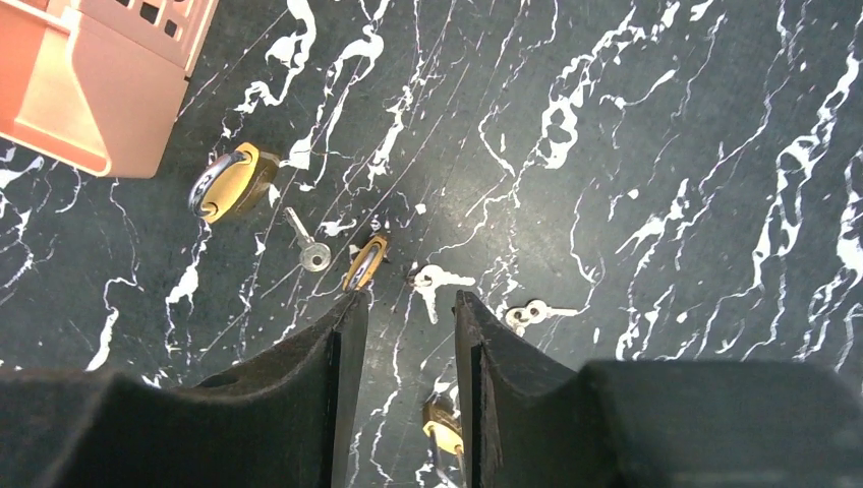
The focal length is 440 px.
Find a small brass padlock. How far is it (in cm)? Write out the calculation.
Location: (232, 185)
Edge pixels: (202, 219), (261, 151)
Size in pixels = √((261 − 202)² + (219 − 151)²) = 90 px
Physical size ≈ 4.6 cm
Distance from the camera = focal length × physical size / size in pixels = 440 × 4.6 / 90 = 22.5 cm
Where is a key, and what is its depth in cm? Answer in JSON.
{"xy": [315, 249], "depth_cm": 27.4}
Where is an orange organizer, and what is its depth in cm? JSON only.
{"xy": [100, 55], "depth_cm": 18.7}
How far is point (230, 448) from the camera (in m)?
0.051
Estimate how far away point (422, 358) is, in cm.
28.8
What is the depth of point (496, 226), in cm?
27.9
